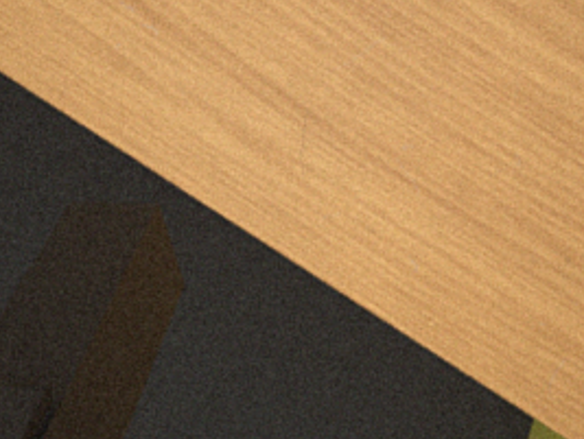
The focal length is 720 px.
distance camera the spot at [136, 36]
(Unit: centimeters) 37.1
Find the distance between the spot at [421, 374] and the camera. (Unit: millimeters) 626
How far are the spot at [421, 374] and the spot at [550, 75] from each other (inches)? 15.7
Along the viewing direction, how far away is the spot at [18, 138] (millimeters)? 663
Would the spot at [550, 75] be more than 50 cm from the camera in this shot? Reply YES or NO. NO
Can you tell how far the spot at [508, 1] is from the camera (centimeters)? 26.9
